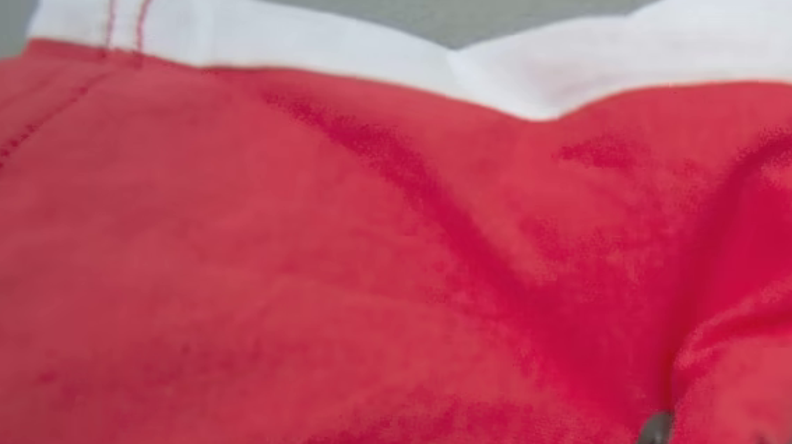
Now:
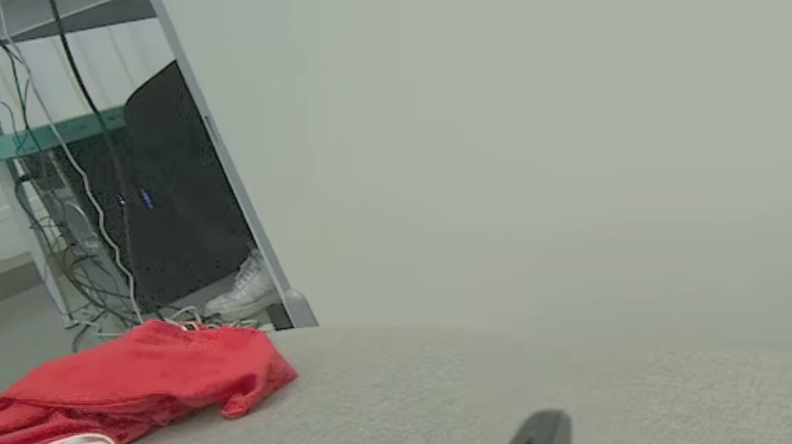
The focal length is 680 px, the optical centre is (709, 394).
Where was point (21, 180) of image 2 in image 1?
out of view
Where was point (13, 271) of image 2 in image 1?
out of view
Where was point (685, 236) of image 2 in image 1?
out of view
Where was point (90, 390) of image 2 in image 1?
out of view
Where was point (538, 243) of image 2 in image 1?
out of view
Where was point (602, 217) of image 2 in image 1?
out of view
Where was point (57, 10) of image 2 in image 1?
out of view
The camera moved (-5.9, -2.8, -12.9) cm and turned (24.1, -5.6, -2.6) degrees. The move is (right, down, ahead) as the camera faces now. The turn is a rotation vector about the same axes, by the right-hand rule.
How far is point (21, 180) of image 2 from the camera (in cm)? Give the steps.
In image 1: out of view, so can't triangulate
Estimated depth ≈ 160.2 cm
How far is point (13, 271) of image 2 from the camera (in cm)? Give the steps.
In image 1: out of view, so can't triangulate
Estimated depth ≈ 210.4 cm
